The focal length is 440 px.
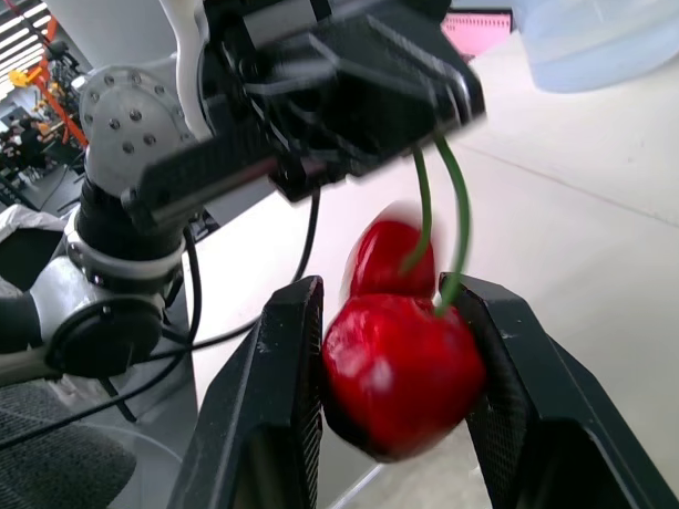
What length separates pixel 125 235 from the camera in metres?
0.23

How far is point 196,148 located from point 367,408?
0.08 metres

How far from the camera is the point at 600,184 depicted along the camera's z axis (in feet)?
1.17

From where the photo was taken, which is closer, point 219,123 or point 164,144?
point 219,123

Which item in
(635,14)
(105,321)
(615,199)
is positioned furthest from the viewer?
(635,14)

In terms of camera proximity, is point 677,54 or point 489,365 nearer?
point 489,365

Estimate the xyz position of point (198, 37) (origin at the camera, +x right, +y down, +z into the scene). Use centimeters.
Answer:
(-4.0, -6.1, 12.2)

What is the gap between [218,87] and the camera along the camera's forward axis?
0.12 m

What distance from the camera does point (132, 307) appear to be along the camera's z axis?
25.4cm

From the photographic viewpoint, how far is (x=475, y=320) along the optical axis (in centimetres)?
7.7

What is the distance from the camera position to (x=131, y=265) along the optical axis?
0.793 feet

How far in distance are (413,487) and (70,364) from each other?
210 millimetres

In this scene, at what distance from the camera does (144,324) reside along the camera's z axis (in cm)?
26.3

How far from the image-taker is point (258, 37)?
0.12 meters

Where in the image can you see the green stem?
(461, 215)

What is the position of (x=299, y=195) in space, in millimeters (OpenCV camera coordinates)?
(-11, -17, 123)

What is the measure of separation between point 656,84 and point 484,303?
0.48 m

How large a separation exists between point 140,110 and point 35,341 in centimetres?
15.1
